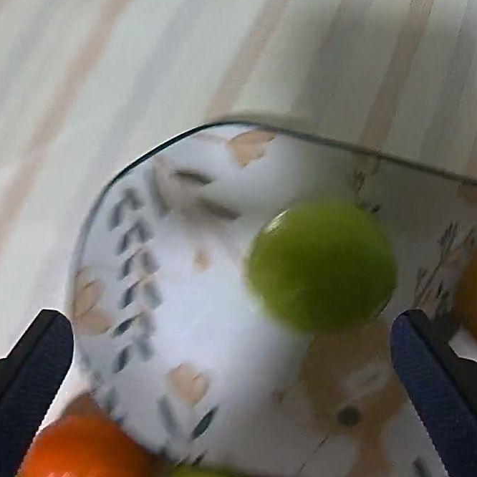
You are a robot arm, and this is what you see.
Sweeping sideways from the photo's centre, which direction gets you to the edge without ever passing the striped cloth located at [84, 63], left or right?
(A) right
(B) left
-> (A) right
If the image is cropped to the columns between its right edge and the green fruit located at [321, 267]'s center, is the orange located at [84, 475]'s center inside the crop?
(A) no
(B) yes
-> (A) no
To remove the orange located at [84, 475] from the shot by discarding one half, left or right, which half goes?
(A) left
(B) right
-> (A) left
